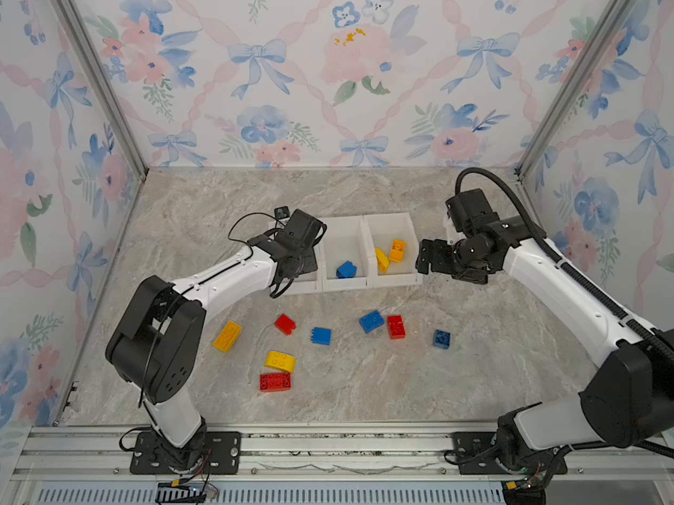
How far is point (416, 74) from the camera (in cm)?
102.5
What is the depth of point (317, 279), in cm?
94.2
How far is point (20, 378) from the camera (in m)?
0.745
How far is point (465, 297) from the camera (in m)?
0.966
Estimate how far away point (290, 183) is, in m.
1.205
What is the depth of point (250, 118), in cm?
113.0
